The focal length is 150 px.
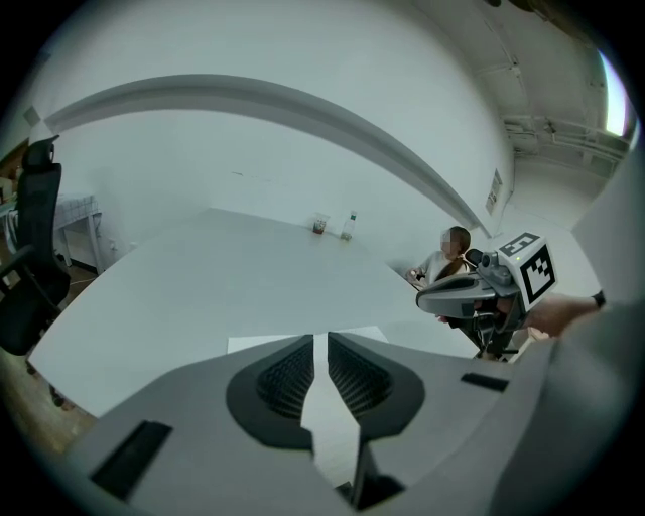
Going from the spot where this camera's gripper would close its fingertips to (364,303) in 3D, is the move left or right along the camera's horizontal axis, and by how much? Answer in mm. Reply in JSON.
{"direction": "right", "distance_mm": 109}

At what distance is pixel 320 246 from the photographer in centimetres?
72.3

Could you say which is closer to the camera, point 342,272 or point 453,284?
point 453,284

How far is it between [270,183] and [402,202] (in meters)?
1.006

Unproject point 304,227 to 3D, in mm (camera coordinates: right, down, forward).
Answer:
(-105, -209, 993)

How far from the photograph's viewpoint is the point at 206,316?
0.691 feet

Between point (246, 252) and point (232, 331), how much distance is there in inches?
11.44

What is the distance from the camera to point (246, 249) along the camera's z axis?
467mm

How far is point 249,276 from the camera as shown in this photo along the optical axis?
0.351 metres

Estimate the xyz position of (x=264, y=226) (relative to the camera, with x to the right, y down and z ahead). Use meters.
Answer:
(-0.287, -0.167, 0.746)

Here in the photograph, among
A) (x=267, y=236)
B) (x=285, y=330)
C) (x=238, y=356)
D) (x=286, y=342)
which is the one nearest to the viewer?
(x=238, y=356)

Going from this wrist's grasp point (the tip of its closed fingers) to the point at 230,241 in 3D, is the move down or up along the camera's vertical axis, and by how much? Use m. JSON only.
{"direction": "up", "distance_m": 0.114}

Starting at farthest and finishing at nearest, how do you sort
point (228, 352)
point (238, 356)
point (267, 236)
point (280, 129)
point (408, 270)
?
1. point (408, 270)
2. point (280, 129)
3. point (267, 236)
4. point (228, 352)
5. point (238, 356)

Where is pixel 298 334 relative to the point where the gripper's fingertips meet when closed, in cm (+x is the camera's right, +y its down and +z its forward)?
(-4.6, 7.7, 13.9)

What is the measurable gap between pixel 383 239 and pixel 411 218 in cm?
34.1

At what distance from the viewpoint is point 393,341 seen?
11.51 inches

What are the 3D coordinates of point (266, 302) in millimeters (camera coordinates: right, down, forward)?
(-109, 89, 292)

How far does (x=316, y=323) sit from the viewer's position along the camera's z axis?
285 mm

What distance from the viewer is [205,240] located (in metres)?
0.432

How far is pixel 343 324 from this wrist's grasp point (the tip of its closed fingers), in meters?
0.214

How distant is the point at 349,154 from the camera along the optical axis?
2.830ft

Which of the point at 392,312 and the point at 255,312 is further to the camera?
the point at 392,312

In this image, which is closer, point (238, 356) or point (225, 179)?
point (238, 356)

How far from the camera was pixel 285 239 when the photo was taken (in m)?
0.663

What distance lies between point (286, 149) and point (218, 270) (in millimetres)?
794

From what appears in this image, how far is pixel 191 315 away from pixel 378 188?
119.7 cm

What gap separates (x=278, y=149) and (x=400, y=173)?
0.890 metres
